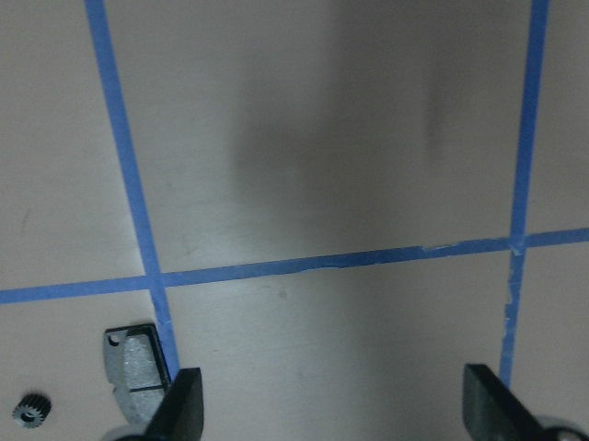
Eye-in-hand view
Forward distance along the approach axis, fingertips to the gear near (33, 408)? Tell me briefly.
Roughly 12.7 cm.
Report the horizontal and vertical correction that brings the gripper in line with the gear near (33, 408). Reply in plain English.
Needs 19.8 cm left and 8.8 cm down to point at the gear near (33, 408).
